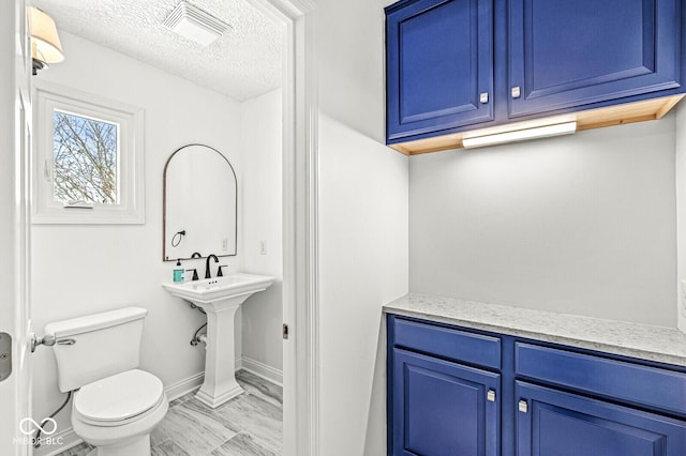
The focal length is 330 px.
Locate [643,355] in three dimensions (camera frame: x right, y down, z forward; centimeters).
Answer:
(105, 45, 115)

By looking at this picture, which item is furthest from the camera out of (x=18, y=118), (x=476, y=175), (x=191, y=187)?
(x=191, y=187)

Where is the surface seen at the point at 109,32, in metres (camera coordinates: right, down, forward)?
(-1.43, -1.20, 2.02)

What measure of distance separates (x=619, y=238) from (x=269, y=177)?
7.83ft

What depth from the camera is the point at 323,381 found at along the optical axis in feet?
4.48

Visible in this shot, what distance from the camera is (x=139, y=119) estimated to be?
2332 mm

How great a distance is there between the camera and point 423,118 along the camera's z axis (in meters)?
1.69

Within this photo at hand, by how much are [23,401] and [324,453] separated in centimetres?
108

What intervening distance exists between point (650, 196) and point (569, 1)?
2.95 feet

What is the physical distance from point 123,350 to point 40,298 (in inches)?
21.3

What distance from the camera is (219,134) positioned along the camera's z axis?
2896 mm

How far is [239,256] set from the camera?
304 centimetres

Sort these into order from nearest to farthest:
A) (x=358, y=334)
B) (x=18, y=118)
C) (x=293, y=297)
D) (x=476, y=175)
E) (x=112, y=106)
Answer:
1. (x=18, y=118)
2. (x=293, y=297)
3. (x=358, y=334)
4. (x=476, y=175)
5. (x=112, y=106)

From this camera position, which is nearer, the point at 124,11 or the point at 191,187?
the point at 124,11

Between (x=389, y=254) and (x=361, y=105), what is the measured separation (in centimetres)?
81

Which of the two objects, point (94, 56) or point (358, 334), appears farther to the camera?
point (94, 56)

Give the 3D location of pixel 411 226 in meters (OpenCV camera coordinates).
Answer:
(0.43, -0.01, 2.07)

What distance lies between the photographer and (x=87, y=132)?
7.05ft

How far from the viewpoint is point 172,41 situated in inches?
84.0

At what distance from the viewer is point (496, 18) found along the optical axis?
1.50m

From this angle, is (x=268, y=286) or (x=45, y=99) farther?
(x=268, y=286)

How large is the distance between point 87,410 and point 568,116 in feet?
8.52

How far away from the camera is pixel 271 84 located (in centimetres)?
272
